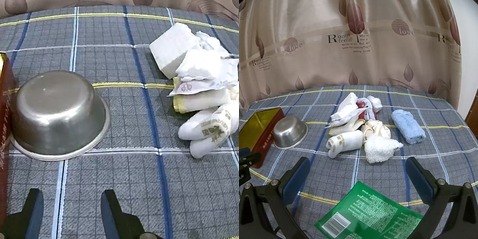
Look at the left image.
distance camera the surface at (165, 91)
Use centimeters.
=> 32.1 cm
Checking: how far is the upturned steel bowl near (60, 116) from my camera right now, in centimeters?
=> 22.6 cm
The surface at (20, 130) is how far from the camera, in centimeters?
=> 23.2 cm
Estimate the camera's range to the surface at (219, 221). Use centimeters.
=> 20.1 cm
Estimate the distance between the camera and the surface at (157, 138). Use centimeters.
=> 26.5 cm
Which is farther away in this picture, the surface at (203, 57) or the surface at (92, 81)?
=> the surface at (92, 81)
